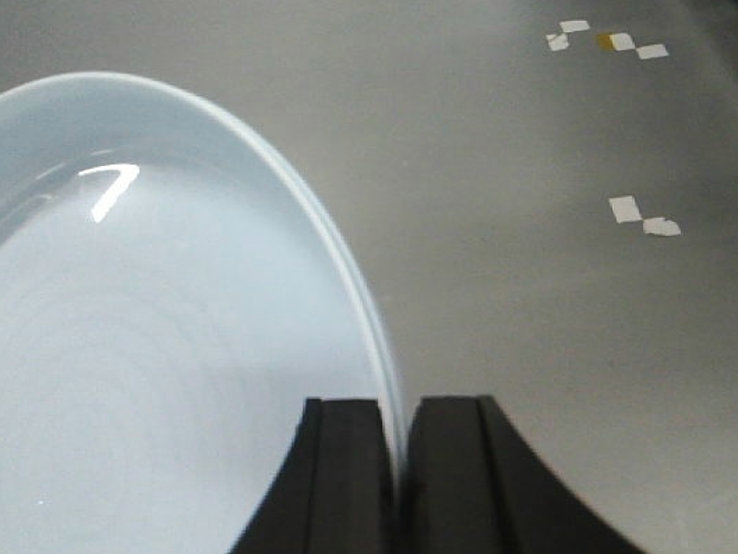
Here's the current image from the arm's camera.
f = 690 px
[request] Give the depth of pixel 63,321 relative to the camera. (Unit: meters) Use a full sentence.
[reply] Along the camera's viewing axis, pixel 63,321 is 0.184 m out.
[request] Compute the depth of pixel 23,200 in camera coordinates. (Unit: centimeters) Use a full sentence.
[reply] The depth of pixel 23,200 is 17.8 cm.
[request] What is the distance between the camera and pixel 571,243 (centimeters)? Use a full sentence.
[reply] The depth of pixel 571,243 is 129.8 cm.
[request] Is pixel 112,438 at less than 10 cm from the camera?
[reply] nope
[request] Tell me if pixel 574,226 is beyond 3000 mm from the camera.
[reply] nope
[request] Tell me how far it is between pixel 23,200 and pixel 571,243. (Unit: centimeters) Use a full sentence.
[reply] Between pixel 23,200 and pixel 571,243, the distance is 121.6 cm.
